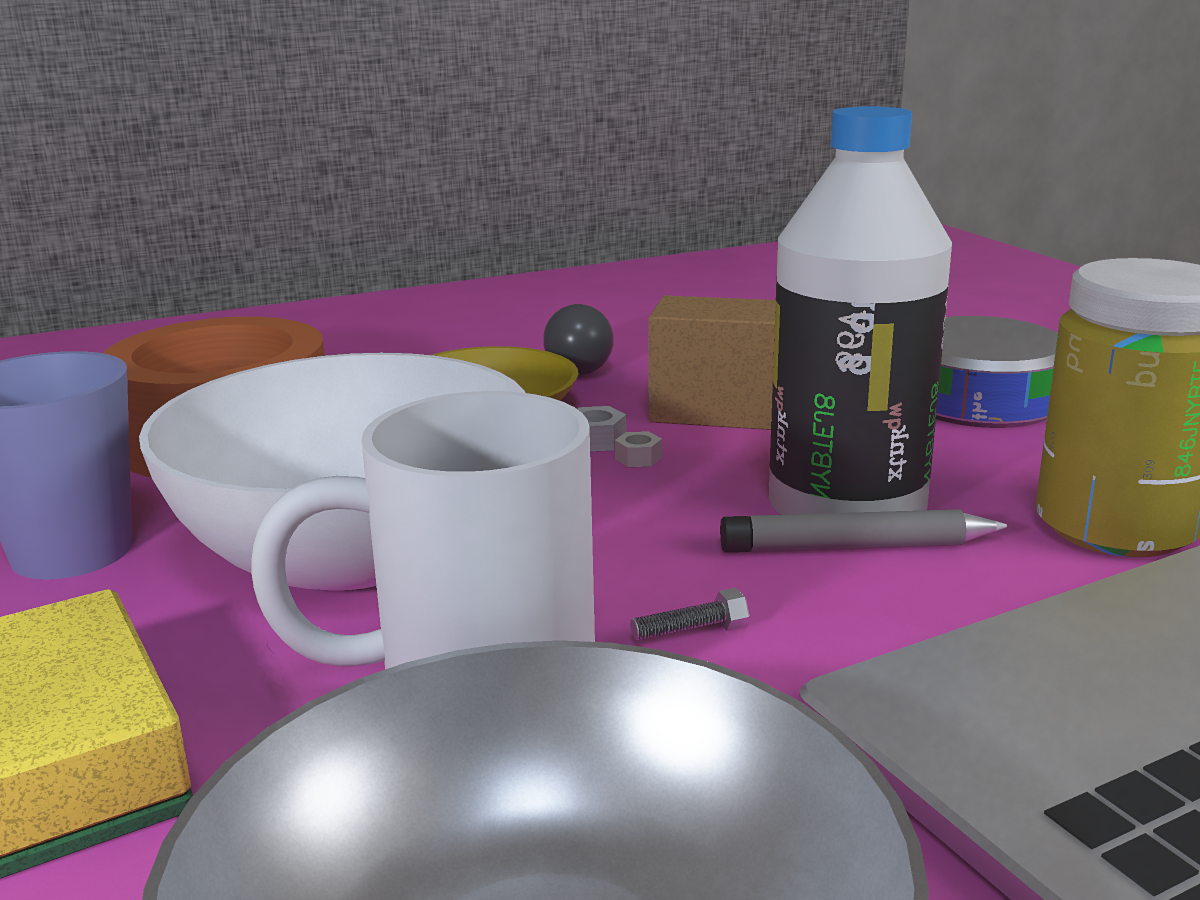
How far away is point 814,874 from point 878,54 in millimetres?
893

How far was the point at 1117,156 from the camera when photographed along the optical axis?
1895 millimetres

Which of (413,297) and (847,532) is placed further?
(413,297)

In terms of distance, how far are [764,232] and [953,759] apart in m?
0.771

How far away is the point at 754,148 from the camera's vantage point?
1032mm

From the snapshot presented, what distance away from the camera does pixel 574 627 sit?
373 millimetres

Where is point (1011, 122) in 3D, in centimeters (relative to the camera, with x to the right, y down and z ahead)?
(60.4, -48.1, 179.4)

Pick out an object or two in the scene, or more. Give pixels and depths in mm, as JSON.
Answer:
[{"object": "mug", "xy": [453, 530], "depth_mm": 344}, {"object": "marker", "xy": [852, 530], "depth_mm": 484}]

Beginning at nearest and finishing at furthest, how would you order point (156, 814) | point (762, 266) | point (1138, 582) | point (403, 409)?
point (156, 814)
point (403, 409)
point (1138, 582)
point (762, 266)

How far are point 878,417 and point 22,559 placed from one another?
34.2 centimetres

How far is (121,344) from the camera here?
60.5 centimetres

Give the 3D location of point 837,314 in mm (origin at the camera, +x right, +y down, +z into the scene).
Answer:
(92, -52, 471)

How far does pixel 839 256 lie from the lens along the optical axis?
0.464 metres

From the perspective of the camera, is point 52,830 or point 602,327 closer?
point 52,830

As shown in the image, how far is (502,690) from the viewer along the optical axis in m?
0.345

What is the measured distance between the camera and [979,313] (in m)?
0.789

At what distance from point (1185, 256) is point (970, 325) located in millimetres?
1601

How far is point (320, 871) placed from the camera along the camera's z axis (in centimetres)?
30.5
